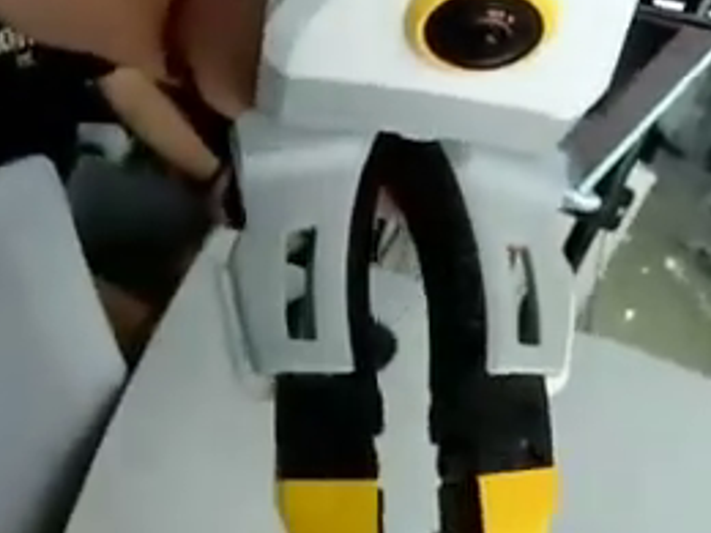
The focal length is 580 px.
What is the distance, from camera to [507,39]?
104mm

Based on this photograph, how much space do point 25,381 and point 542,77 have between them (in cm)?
29.9

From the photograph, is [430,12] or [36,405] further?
[36,405]

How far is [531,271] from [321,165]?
5.8cm

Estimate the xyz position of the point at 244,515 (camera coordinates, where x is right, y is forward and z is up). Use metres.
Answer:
(-0.066, 0.310, -0.141)

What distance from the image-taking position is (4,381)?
0.269 meters

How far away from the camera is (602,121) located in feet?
1.906

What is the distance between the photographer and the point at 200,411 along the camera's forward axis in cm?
37.0

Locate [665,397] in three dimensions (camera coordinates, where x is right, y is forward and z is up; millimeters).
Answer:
(345, 569, -133)

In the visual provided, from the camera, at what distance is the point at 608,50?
11.0 centimetres

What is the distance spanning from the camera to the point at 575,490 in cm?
40.3

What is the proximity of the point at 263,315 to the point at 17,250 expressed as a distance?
0.770 feet

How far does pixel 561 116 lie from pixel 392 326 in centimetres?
40.4

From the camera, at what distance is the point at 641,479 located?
437 mm

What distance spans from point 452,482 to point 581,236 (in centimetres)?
65.1

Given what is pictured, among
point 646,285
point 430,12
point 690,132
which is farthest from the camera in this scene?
point 690,132

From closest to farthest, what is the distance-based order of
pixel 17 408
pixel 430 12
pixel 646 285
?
pixel 430 12, pixel 17 408, pixel 646 285

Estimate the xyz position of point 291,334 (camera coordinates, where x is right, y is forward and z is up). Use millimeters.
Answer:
(-14, 127, -15)

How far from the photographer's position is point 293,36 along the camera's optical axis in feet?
0.349

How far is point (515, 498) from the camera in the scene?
0.394 ft

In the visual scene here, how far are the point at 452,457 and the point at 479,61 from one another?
0.292 ft

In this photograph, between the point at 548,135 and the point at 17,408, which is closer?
the point at 548,135

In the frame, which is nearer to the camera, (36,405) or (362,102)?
(362,102)
